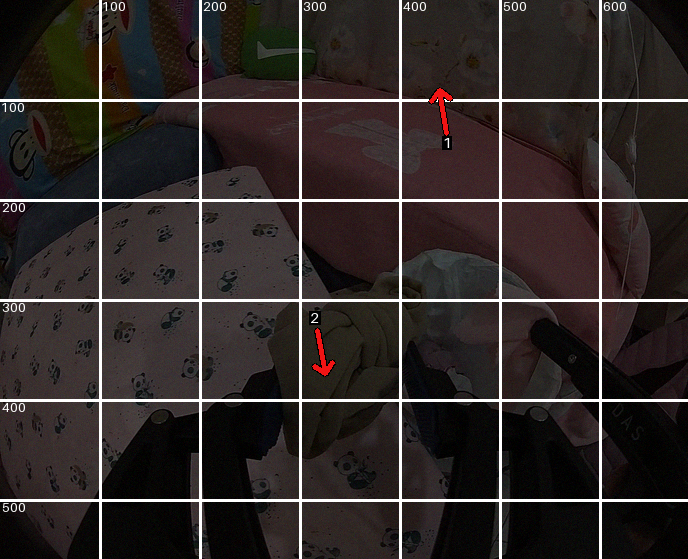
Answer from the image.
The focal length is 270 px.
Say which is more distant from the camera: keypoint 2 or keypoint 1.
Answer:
Keypoint 1
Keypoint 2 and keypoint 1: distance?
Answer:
Roughly 1049 mm
